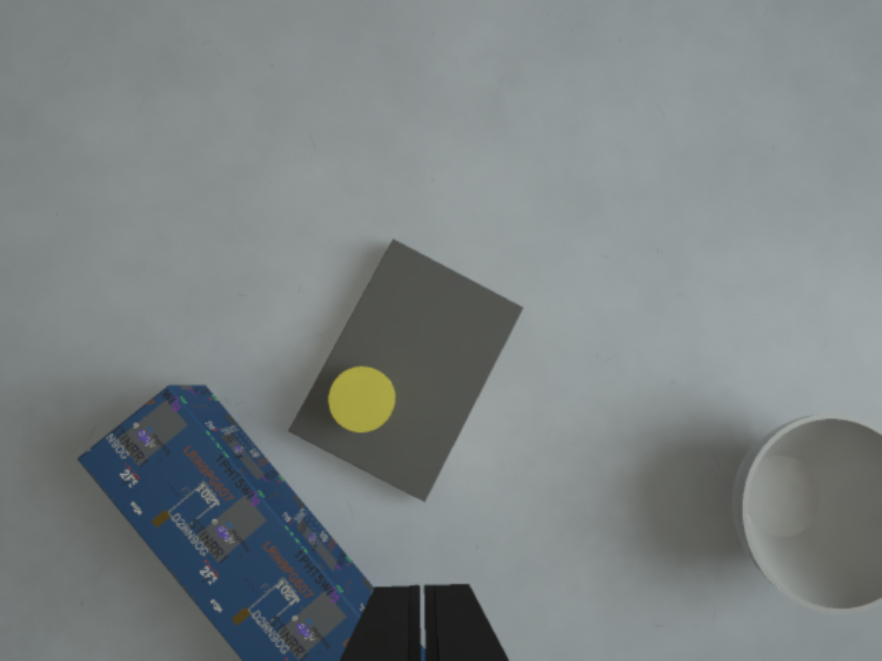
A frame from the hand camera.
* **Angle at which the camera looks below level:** 84 deg
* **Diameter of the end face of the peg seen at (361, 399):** 3 centimeters
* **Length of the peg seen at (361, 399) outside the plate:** 2 centimeters
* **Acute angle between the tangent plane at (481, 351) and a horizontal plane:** 0 deg
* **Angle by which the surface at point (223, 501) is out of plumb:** 90 deg
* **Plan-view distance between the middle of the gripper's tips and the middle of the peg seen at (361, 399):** 4 centimeters
